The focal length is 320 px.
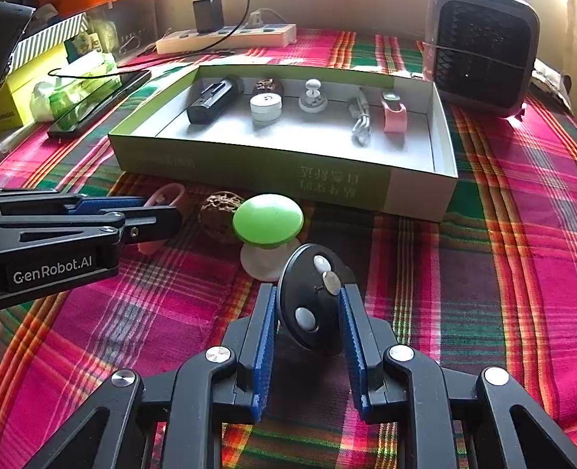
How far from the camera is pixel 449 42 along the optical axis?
0.232 meters

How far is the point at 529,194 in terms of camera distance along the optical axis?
188 millimetres

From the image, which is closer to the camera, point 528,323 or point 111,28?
point 528,323

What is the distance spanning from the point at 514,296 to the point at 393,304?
0.072m

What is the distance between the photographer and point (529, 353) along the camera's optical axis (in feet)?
0.381

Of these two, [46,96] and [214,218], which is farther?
[46,96]

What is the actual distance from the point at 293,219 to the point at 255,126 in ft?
0.470

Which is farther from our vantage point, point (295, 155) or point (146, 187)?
point (146, 187)

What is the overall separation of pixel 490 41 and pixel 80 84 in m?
0.506

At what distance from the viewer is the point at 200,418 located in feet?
0.193

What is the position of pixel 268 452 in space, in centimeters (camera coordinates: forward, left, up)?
(10.4, 0.9, -8.7)

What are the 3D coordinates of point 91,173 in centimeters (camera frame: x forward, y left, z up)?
(23.7, 17.5, 5.0)

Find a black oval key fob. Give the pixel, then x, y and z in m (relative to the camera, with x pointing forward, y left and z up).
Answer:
(302,281), at (0.120, -0.005, -0.018)

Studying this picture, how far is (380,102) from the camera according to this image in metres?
0.267

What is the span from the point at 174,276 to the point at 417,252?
0.440 feet

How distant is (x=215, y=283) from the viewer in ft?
0.528

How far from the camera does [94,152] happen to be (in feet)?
0.860

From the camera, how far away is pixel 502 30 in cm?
19.5

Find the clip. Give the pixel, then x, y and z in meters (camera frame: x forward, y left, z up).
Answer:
(169,193), at (0.191, 0.076, 0.025)
